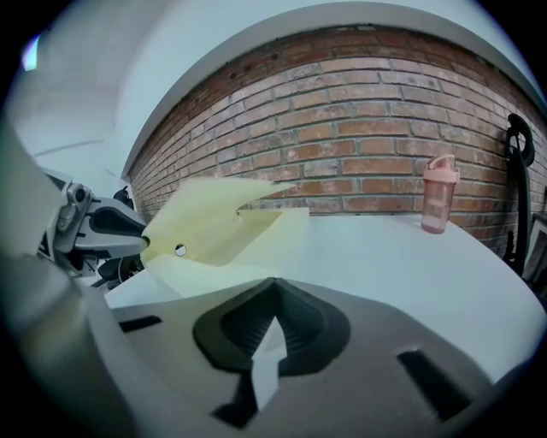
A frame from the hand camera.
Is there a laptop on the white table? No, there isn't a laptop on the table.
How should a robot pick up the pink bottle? Grip it around its body and keep it upright, in case there is liquid inside.
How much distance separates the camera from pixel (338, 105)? The camera is 29.8 cm from pixel (338, 105).
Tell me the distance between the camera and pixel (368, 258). About 20.8 cm.
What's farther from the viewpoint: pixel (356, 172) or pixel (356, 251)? Pixel (356, 172).
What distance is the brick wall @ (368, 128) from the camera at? Around 28.8 cm.
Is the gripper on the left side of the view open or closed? It looks closed on the edge of the pale yellow sheet.
